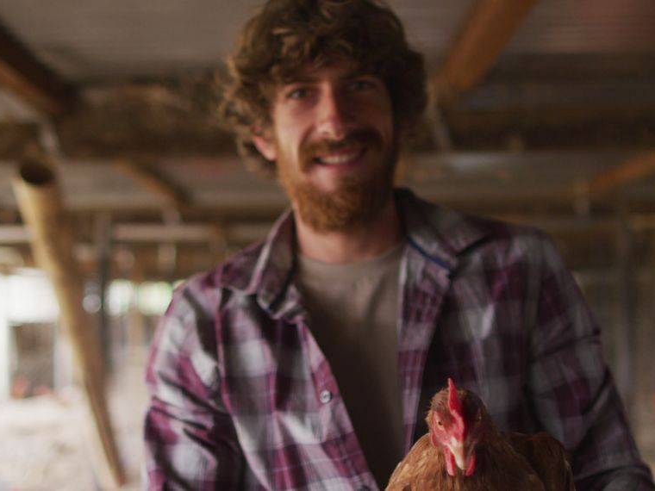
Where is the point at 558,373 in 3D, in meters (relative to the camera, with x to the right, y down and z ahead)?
(0.50, 0.28, 1.31)

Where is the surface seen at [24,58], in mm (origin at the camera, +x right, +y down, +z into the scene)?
(-1467, -908, 2963)

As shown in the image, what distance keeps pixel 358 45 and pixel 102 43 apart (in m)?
1.91

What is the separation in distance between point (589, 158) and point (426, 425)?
12.7 ft

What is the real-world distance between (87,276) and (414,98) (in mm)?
13570

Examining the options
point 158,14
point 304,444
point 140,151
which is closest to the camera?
point 304,444

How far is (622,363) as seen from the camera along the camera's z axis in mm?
5059

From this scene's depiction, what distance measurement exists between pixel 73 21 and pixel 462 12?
5.55 feet

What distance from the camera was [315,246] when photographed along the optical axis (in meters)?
1.52

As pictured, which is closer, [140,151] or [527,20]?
[527,20]

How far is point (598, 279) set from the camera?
981cm

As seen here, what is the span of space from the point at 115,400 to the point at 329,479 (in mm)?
7859

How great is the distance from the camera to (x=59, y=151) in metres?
3.43

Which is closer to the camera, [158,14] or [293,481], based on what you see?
[293,481]

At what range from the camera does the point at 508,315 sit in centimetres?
133

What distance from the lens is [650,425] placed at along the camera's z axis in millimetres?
7168

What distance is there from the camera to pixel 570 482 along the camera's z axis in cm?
100

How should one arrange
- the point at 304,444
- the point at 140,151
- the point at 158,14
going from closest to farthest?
the point at 304,444 < the point at 158,14 < the point at 140,151

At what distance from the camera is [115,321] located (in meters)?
14.2

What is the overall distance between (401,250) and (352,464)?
0.52 meters

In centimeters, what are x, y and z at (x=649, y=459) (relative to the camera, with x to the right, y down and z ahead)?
(290, 193, 544)

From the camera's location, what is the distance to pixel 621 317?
4861 millimetres

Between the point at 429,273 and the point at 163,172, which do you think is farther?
the point at 163,172
